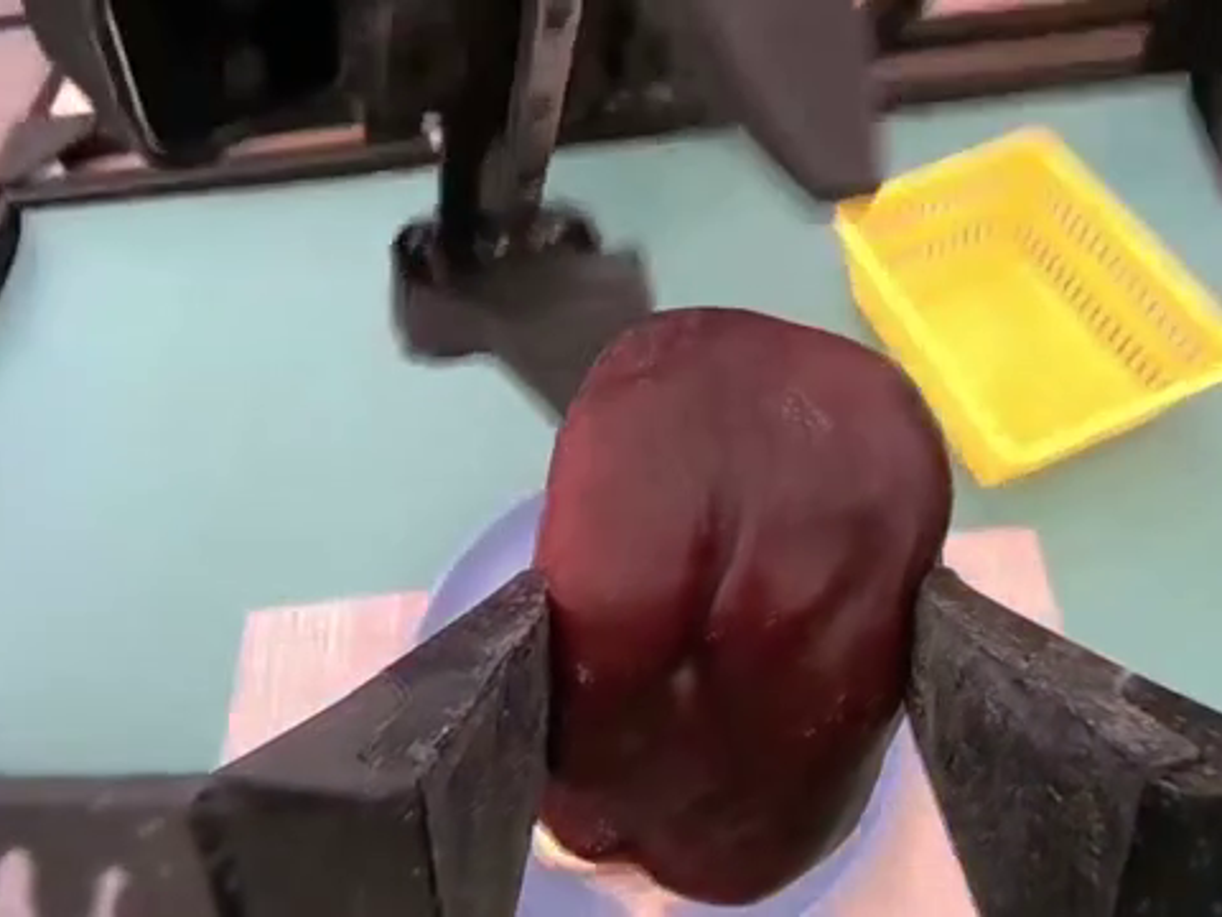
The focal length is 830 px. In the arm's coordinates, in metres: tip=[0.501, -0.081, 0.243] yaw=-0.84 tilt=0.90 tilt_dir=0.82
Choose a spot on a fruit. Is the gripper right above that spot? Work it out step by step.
Fruit: pixel (749, 495)
Where the gripper would land: (739, 610)
Gap right in the image ~ 0.002 m
Gap up in the image ~ 0.004 m
Image right, in the arm's axes = (cos(yaw), sin(yaw)) = (cos(-0.84), sin(-0.84)) = (0.667, -0.745)
Image up, in the arm's axes = (-sin(yaw), cos(yaw)) = (0.745, 0.667)
Move = gap right * image right + gap up * image up = 0.002 * (0.667, -0.745) + 0.004 * (0.745, 0.667) = (0.004, 0.001) m
Goal = tip + move = (0.501, -0.081) + (0.004, 0.001) = (0.505, -0.080) m
Length of the move = sqrt(0.004**2 + 0.001**2) = 0.004 m
Lined up (within 0.02 m)? 0.004 < 0.02, so yes
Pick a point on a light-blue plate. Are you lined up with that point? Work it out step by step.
Light-blue plate: pixel (467, 574)
Where the gripper would land: (739, 610)
Gap right in the image ~ -0.117 m
Gap up in the image ~ 0.103 m
Image right, in the arm's axes = (cos(yaw), sin(yaw)) = (cos(-0.84), sin(-0.84)) = (0.667, -0.745)
Image up, in the arm's axes = (-sin(yaw), cos(yaw)) = (0.745, 0.667)
Move = gap right * image right + gap up * image up = -0.117 * (0.667, -0.745) + 0.103 * (0.745, 0.667) = (-0.001, 0.156) m
Goal = tip + move = (0.501, -0.081) + (-0.001, 0.156) = (0.500, 0.075) m
Length of the move = sqrt((-0.001)**2 + 0.156**2) = 0.156 m
Lined up (within 0.02 m)? 0.156 >= 0.02, so no
